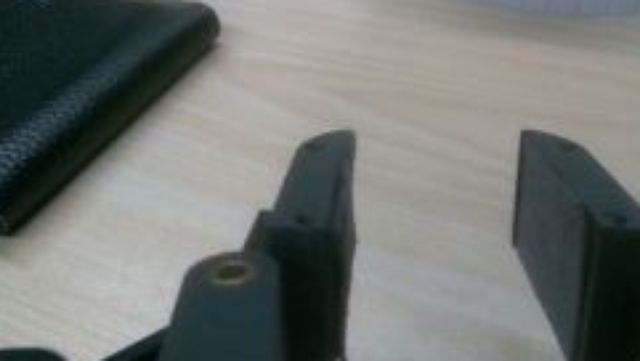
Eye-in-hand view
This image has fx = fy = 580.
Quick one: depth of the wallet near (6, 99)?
7.3in
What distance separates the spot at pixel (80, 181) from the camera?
7.0in
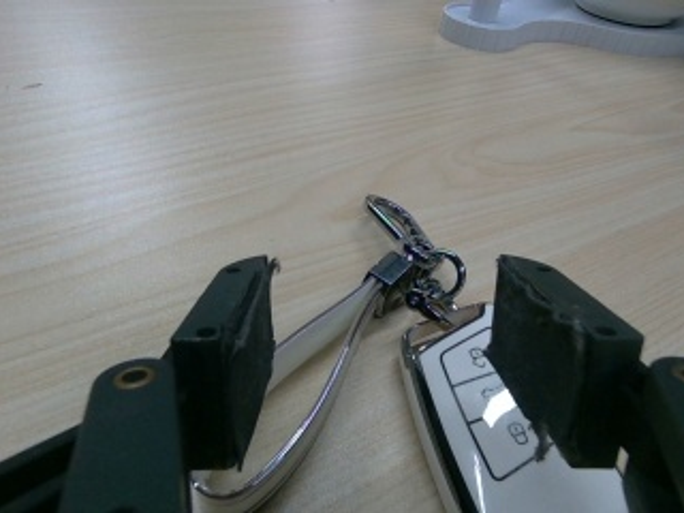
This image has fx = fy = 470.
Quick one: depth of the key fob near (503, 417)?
4.4in
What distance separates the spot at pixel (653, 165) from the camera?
9.3in
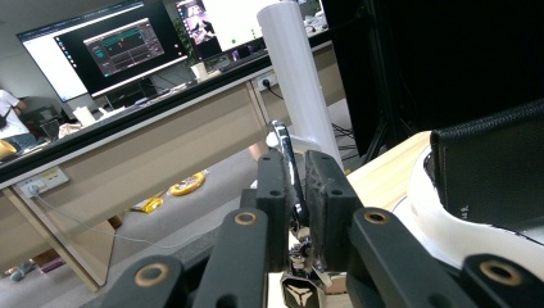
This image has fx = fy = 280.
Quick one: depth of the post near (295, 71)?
5.5in
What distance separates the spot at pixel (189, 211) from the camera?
80.8in
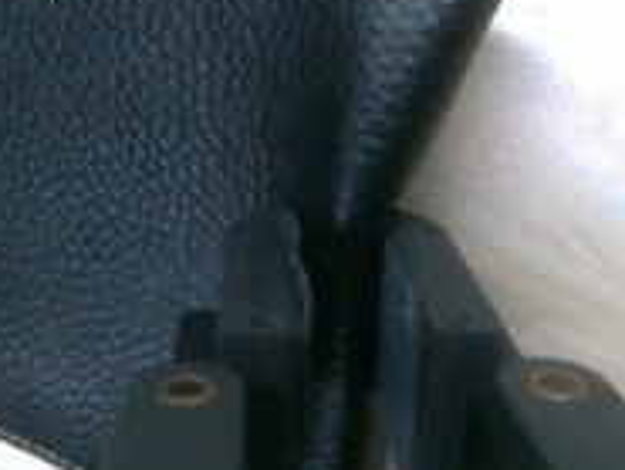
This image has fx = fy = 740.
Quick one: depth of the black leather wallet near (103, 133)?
4.0in
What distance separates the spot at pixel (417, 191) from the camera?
4.8in
